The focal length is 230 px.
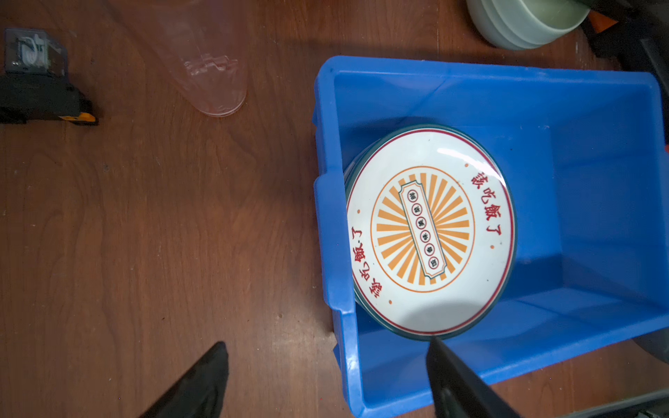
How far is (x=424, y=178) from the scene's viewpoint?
248mm

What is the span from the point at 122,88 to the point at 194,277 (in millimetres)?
181

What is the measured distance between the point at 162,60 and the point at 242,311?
0.203 meters

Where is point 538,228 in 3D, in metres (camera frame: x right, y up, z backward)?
(0.289, -0.013, -0.322)

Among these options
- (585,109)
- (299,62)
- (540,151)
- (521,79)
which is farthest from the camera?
(540,151)

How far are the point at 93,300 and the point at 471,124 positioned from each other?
1.435 feet

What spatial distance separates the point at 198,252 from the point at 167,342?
0.083 m

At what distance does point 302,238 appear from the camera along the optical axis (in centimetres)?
25.5

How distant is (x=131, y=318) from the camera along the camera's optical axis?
0.717ft

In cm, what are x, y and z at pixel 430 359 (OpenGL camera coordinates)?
(3.9, -5.1, -9.0)

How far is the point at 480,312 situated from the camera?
24.2 cm

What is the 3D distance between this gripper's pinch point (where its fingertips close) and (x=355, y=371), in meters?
0.086

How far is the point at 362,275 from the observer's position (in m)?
0.221

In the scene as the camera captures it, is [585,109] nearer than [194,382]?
No

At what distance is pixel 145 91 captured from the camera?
8.87 inches

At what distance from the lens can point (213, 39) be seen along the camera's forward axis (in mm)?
136

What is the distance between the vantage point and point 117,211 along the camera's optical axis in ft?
0.715

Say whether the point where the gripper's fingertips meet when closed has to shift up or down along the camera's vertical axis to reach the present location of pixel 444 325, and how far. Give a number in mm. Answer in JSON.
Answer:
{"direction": "down", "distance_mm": 49}

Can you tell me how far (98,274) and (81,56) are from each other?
0.187 meters

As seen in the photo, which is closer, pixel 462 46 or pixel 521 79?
pixel 521 79

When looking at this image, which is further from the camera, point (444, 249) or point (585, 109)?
point (585, 109)

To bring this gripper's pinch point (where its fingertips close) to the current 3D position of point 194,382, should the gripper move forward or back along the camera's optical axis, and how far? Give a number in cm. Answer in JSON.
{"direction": "back", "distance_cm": 2.2}

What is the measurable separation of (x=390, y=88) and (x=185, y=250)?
0.764ft

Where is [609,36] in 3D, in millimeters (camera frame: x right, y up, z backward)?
(402, 244, -338)

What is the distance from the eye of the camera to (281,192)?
0.824 feet

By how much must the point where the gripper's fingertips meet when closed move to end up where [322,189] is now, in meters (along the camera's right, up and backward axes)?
(-0.004, 0.069, -0.067)

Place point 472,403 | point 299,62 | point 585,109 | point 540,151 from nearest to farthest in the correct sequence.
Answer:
1. point 472,403
2. point 299,62
3. point 585,109
4. point 540,151
